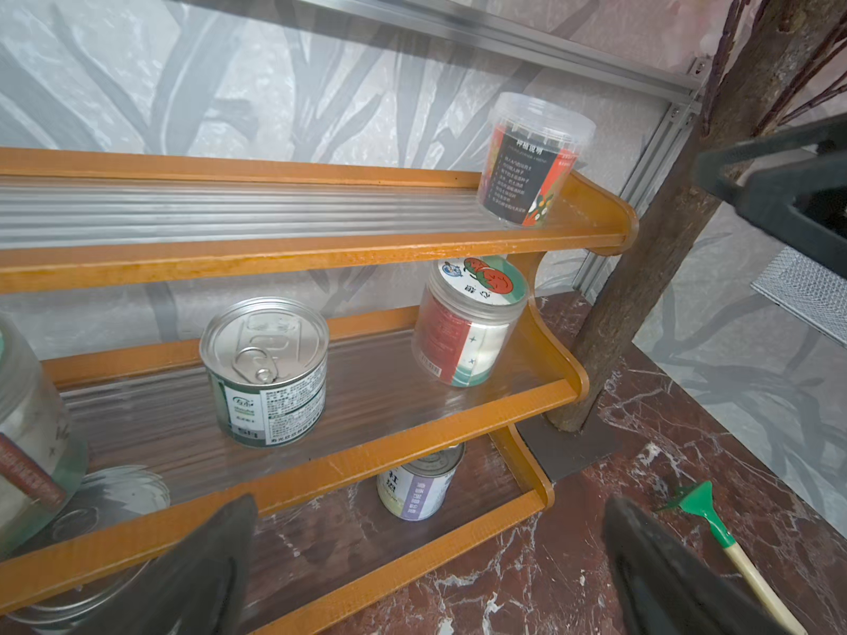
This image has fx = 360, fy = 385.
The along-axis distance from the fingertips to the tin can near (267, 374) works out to 110 mm.
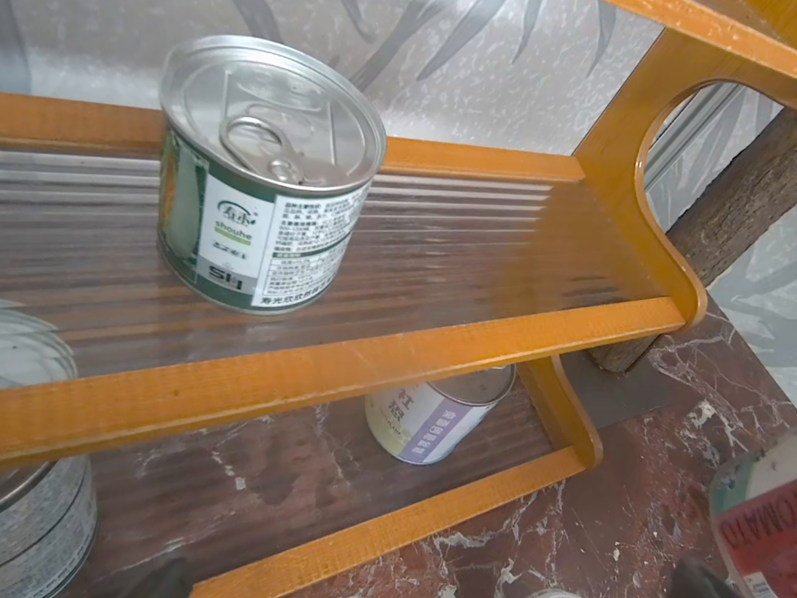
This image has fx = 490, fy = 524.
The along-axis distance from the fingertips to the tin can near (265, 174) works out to 90 mm.
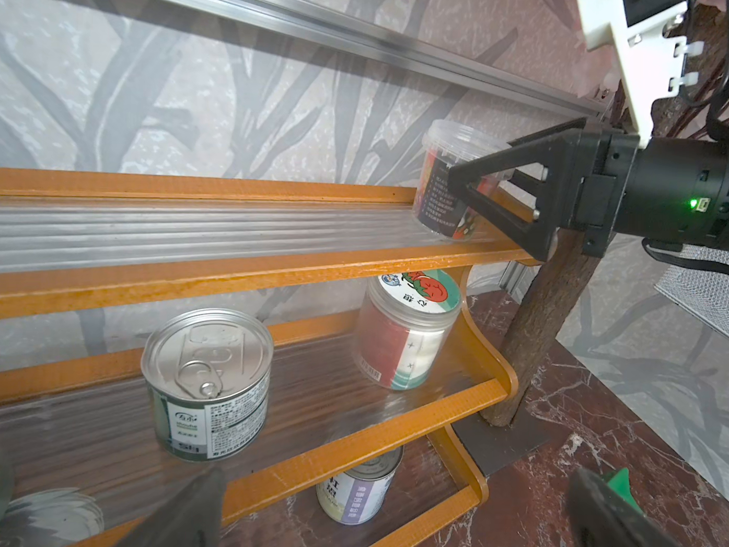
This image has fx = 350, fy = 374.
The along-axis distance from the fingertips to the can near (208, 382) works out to 103 mm.
